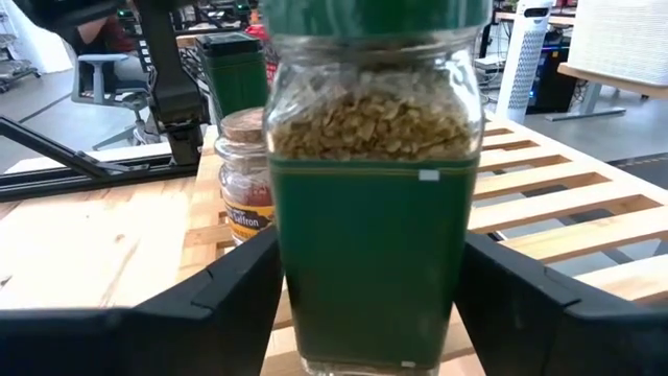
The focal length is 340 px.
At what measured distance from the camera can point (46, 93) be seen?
3798 mm

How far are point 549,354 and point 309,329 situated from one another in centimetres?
5.8

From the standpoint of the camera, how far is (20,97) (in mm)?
3667

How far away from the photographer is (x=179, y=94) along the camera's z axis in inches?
20.36

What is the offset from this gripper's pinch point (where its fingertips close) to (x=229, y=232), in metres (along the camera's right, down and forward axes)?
(-0.062, 0.004, 0.063)

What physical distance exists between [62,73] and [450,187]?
6.14m

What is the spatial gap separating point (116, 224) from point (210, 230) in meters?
0.39

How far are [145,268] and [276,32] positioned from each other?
41.3 cm

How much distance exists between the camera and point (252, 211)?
0.476 ft

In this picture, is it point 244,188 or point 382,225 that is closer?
point 382,225

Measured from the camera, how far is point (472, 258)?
0.287ft

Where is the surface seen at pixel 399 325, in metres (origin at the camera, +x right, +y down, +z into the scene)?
(0.018, 0.037, 0.090)

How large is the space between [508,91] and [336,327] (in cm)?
221.3

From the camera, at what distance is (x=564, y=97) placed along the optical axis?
2.80m

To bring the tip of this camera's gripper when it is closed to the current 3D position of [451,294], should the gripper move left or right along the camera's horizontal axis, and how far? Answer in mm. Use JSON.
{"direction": "right", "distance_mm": 21}

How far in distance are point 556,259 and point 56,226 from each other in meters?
0.60

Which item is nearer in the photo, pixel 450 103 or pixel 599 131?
pixel 450 103

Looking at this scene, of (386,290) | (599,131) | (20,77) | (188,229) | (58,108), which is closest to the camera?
(386,290)

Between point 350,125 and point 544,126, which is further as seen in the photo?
point 544,126

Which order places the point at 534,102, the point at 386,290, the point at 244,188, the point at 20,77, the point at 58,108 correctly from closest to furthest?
the point at 386,290, the point at 244,188, the point at 534,102, the point at 58,108, the point at 20,77

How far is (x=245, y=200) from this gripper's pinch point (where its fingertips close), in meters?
0.06

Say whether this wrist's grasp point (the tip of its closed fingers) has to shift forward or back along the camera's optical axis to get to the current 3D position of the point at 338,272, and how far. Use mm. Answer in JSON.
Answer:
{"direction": "back", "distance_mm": 24}

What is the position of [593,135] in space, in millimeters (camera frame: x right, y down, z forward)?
(1886, -375, 2410)

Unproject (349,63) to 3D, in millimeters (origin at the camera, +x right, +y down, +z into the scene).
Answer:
(4, -24, 65)

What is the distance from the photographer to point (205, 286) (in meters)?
0.07

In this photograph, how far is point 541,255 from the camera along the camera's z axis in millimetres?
152

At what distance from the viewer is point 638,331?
46mm
